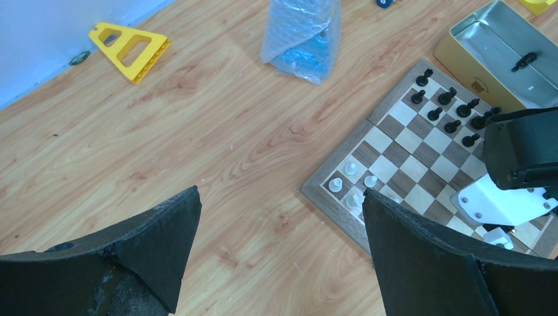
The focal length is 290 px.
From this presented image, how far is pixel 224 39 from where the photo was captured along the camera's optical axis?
490mm

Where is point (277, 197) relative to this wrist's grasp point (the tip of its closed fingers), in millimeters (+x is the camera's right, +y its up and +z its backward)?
(-8, -36, -260)

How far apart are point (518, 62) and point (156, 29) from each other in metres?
0.615

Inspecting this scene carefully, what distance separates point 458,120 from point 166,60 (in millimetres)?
464

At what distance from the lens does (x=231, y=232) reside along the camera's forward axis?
1.302ft

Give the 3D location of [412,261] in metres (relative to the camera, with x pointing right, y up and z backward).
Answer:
(0.043, -0.034, -0.094)

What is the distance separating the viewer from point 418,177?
388 millimetres

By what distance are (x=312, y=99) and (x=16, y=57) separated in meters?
0.463

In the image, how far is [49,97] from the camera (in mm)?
464

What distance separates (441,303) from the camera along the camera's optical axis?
7.7 centimetres

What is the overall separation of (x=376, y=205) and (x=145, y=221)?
94mm

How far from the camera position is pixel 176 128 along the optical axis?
44.4cm

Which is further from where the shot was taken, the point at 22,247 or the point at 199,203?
the point at 22,247

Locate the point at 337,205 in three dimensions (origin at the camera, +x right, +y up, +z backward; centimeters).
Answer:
(7.1, -6.0, -38.0)

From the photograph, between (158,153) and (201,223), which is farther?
(158,153)

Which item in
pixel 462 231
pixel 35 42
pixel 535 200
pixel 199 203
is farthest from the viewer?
pixel 35 42

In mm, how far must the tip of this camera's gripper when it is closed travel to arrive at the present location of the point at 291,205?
261

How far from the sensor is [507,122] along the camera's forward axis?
21.0 centimetres

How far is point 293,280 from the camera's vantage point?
377 millimetres

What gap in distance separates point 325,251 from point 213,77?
1.059ft

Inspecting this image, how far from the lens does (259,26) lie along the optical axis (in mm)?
496

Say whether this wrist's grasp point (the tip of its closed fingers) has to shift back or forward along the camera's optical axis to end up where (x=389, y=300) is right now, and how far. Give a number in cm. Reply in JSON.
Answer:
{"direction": "back", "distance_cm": 3.6}

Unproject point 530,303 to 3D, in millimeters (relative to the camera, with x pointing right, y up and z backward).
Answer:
(47, -27, -54)

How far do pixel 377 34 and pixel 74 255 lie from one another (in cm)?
52.9

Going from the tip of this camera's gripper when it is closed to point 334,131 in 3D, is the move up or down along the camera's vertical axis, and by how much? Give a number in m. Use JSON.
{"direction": "up", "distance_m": 0.062}

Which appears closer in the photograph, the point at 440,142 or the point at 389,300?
the point at 389,300

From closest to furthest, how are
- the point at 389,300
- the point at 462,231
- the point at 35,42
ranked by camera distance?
1. the point at 389,300
2. the point at 462,231
3. the point at 35,42
